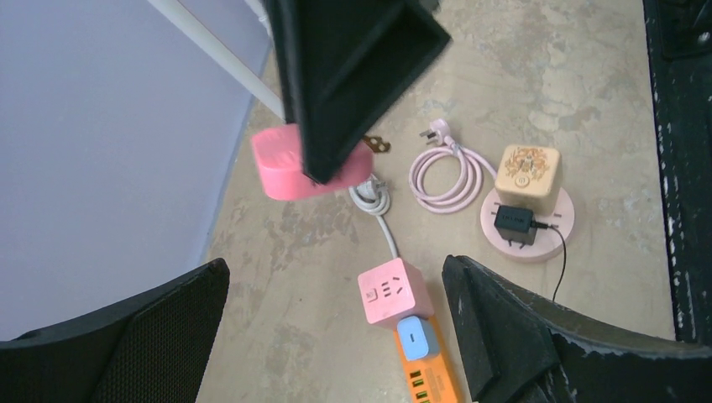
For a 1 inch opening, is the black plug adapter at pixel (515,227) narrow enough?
no
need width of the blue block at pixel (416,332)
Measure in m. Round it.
Roughly 0.04 metres.
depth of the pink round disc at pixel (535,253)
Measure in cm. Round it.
It's about 39 centimetres away.
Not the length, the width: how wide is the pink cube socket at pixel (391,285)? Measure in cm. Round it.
Probably around 7 centimetres.
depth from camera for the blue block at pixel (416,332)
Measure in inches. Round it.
That's 15 inches.
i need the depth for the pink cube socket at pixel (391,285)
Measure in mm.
Maybe 393 millimetres.
